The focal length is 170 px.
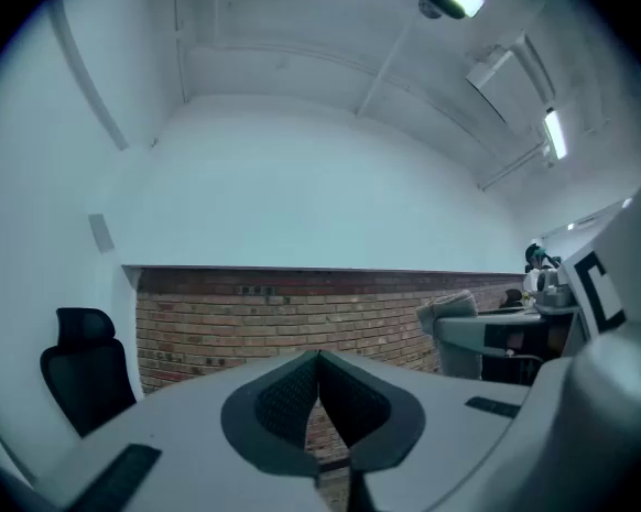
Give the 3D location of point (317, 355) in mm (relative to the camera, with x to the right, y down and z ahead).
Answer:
(-2, 64, 97)

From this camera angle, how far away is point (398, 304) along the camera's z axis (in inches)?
45.72

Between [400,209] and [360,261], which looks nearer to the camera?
[360,261]

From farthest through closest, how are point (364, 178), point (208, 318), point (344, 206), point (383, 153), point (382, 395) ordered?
point (383, 153) → point (364, 178) → point (344, 206) → point (208, 318) → point (382, 395)

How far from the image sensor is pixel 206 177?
863 mm

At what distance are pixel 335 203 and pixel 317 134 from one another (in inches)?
26.03

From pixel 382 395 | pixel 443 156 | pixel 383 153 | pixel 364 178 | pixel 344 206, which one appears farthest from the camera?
pixel 443 156

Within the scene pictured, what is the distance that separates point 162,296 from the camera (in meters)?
0.737

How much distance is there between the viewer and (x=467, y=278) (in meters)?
1.513

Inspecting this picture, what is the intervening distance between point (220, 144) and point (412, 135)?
1.910 m

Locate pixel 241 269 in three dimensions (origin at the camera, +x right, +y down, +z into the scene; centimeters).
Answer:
(-41.7, 6.7, 82.8)

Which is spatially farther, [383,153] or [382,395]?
[383,153]

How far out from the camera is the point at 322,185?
1072 mm

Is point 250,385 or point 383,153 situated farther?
point 383,153

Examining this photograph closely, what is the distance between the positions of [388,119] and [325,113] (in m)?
0.656

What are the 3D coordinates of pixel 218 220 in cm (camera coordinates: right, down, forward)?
(-55.9, -20.0, 82.6)

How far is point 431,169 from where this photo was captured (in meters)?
1.535

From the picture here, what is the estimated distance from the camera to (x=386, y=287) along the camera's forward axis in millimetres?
1168

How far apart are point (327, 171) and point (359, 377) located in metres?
1.240

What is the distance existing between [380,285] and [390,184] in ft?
2.701

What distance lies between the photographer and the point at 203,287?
0.826 metres

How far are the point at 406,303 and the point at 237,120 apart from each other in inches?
77.68

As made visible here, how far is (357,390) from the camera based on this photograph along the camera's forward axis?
0.213ft
